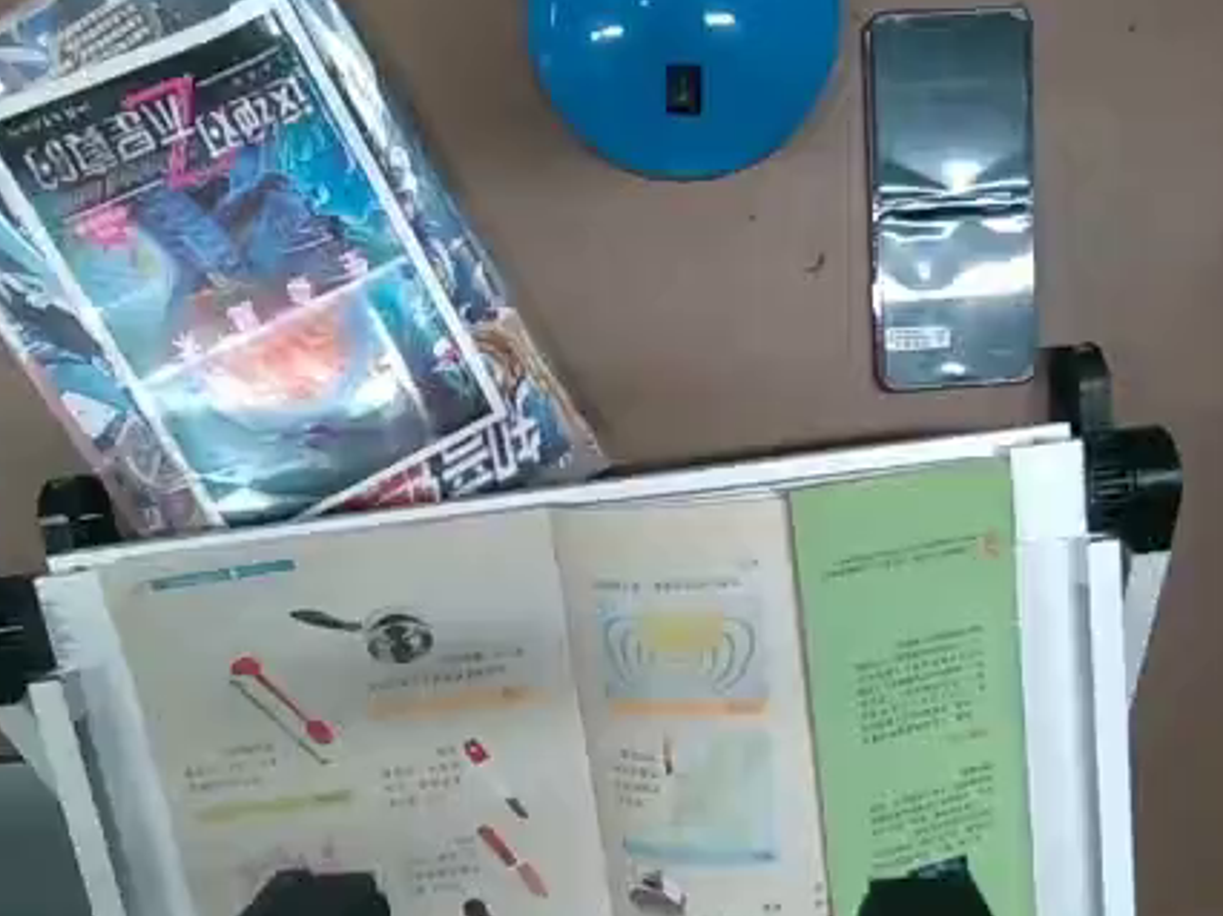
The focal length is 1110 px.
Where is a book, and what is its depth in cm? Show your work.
Position in the image: (621, 745)
Edge pixels: (175, 865), (1026, 775)
Size in the image = √((1026 - 175)² + (865 - 775)²) = 856 px
Real size ≈ 33.5 cm
Depth = focal length × real size / size in the image = 1110 × 33.5 / 856 = 43.4 cm
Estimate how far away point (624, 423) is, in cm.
53.3
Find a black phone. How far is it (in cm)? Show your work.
Position in the image: (948, 70)
Edge pixels: (946, 11), (956, 387)
Size in the image = √((956 - 946)² + (387 - 11)²) = 376 px
Real size ≈ 16.7 cm
Depth = focal length × real size / size in the image = 1110 × 16.7 / 376 = 49.3 cm
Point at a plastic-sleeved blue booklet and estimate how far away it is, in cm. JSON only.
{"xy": [167, 176], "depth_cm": 47.5}
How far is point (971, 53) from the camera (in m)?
0.495
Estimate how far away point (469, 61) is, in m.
0.496
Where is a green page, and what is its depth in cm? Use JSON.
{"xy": [902, 552], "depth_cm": 39.4}
